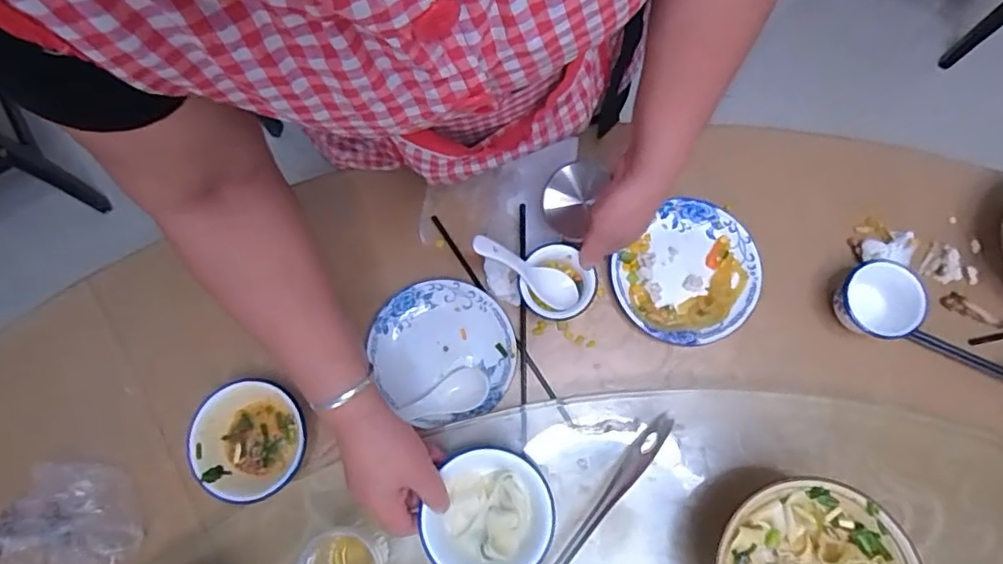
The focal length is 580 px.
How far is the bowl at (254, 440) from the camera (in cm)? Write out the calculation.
Edge pixels: (246, 378), (246, 504)
Real span ~ 12.6 cm
Span in pixels = 504 - 378 = 126 px
Depth = focal length * real span / span in pixels = 580 * 12.6 / 126 = 58.0 cm
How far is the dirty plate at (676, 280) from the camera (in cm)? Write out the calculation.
Edge pixels: (639, 329), (743, 225)
Real span ~ 15.6 cm
Span in pixels = sqrt((743 - 639)**2 + (329 - 225)**2) = 147 px
Depth = focal length * real span / span in pixels = 580 * 15.6 / 147 = 61.6 cm
